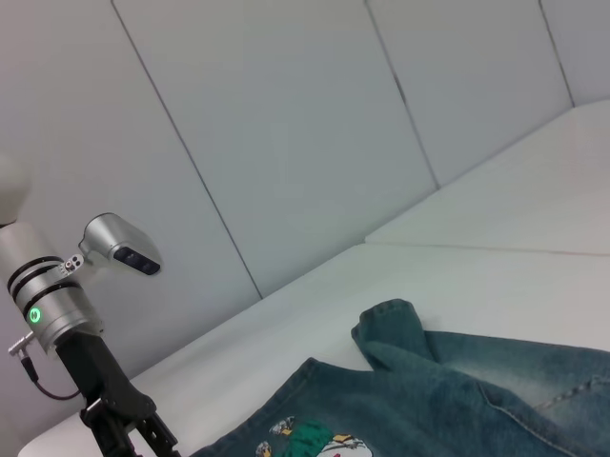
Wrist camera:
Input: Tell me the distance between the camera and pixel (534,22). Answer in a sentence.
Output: In this image, the depth of pixel (534,22) is roughly 111.3cm.
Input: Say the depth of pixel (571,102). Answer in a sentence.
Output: The estimated depth of pixel (571,102) from the camera is 117.3cm.
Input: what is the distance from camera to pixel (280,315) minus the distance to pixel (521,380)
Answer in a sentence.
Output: In this image, pixel (280,315) is behind pixel (521,380) by roughly 36.9cm.
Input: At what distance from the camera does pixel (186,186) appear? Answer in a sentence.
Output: The camera depth at pixel (186,186) is 88.1cm.
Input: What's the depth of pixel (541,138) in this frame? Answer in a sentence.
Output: The range from the camera to pixel (541,138) is 107.9cm.
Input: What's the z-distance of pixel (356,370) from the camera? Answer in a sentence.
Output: The estimated depth of pixel (356,370) from the camera is 55.3cm.
